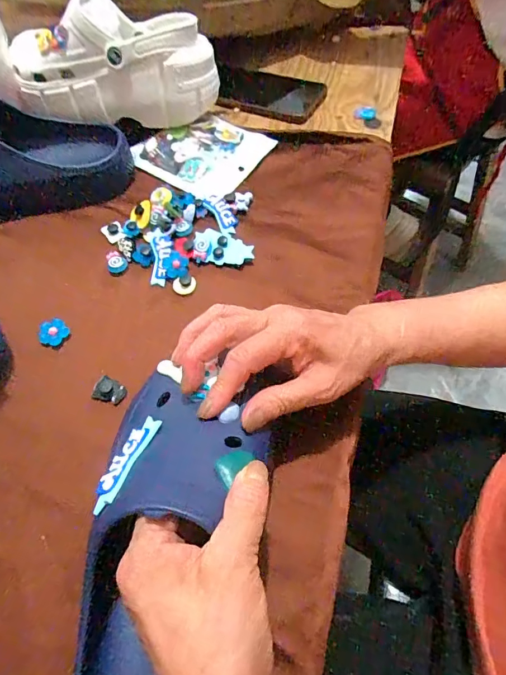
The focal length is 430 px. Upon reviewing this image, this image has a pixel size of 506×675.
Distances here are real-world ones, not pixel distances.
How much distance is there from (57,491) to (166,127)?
0.40m

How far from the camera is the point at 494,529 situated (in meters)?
0.34

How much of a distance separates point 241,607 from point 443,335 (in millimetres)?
230

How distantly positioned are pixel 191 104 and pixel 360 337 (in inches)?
13.64

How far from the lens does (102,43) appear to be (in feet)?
1.47

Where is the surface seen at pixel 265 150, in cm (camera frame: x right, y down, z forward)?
(1.4, -20.9, 48.6)

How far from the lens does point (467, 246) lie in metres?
1.15

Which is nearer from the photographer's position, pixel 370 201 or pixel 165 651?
pixel 165 651

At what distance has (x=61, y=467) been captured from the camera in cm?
32.0

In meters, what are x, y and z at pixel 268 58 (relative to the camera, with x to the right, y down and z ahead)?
(0.020, -0.373, 0.586)

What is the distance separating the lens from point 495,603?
307mm

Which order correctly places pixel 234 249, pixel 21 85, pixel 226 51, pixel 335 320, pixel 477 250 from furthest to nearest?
pixel 477 250, pixel 226 51, pixel 21 85, pixel 234 249, pixel 335 320

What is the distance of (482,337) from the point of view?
12.92 inches

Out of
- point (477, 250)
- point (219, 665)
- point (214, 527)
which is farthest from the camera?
point (477, 250)

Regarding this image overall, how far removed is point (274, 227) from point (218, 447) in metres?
0.26

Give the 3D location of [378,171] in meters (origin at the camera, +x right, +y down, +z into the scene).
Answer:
(0.131, -0.173, 0.460)

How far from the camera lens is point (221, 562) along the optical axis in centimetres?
19.2

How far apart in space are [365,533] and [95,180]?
0.45 m

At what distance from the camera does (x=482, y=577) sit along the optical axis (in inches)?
12.77

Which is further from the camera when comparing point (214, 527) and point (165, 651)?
point (214, 527)

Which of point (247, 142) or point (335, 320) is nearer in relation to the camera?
point (335, 320)

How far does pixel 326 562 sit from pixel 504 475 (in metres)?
0.18

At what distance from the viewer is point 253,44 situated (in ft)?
1.89
